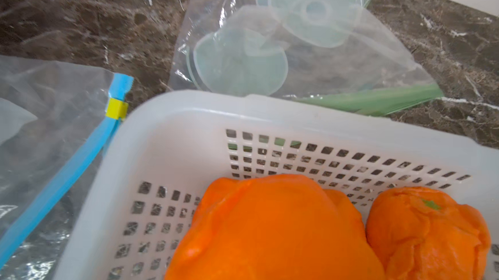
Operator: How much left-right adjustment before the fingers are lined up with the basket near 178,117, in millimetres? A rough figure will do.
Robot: Left by 57 millimetres.
